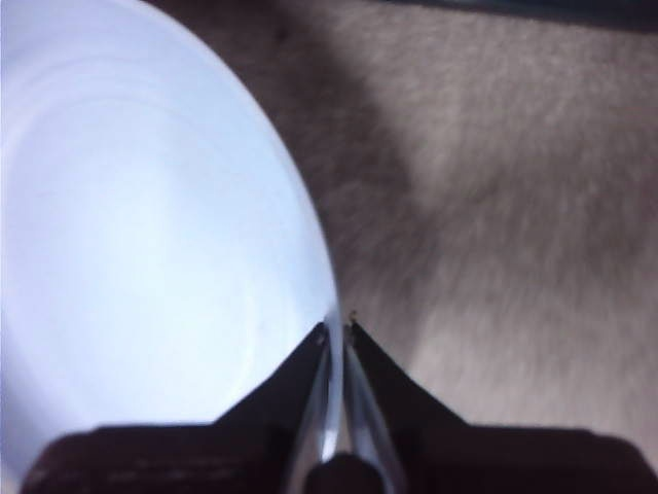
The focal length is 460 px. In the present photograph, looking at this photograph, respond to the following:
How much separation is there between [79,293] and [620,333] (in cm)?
18.4

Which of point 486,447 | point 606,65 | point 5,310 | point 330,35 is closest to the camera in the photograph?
point 486,447

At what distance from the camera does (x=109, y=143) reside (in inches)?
6.34

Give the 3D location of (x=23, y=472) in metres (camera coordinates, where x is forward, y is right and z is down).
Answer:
(0.181, -0.123, 0.089)

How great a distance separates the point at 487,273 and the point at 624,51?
6.3 centimetres

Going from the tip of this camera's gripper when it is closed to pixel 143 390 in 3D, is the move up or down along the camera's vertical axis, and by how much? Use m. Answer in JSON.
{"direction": "down", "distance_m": 0.026}

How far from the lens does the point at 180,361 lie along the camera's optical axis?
17.1cm

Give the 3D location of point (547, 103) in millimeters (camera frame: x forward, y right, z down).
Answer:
(118, 53, -36)

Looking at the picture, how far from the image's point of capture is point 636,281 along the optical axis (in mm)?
120

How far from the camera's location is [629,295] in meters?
0.121

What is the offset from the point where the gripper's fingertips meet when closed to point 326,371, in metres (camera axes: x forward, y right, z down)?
(-0.011, -0.004, 0.001)

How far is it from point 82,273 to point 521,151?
0.525 ft

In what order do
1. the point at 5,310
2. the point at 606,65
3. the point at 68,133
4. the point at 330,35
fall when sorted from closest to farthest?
the point at 606,65 < the point at 330,35 < the point at 68,133 < the point at 5,310

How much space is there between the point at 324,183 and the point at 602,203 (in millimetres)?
76

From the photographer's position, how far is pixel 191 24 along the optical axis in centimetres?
14.6

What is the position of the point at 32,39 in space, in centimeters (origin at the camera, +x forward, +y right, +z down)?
(15.1, -10.0, -6.7)

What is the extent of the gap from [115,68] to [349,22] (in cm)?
7.8

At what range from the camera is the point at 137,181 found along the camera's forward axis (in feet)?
0.530

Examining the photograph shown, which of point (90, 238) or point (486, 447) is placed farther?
point (90, 238)

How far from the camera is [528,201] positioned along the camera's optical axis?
12.4cm

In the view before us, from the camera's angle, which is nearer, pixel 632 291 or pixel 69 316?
pixel 632 291

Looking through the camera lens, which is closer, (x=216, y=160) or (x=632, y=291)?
(x=632, y=291)

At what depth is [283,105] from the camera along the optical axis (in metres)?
0.141

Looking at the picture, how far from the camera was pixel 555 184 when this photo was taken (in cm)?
12.1

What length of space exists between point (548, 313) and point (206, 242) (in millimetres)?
109

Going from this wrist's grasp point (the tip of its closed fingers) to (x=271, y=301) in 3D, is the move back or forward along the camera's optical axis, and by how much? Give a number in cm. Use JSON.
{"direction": "forward", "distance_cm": 2.9}

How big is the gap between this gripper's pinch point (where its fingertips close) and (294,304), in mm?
31
